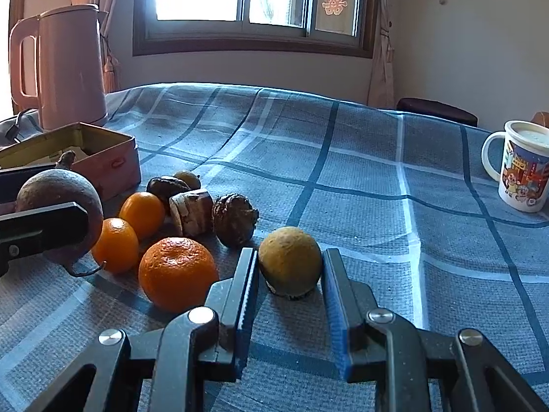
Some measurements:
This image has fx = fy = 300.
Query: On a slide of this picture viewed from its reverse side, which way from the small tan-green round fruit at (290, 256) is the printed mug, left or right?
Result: Left.
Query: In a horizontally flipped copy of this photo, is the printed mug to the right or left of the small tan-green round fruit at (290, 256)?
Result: Left.
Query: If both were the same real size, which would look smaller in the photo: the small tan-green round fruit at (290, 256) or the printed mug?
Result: The printed mug.
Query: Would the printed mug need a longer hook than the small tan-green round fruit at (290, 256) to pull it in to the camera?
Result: Yes.
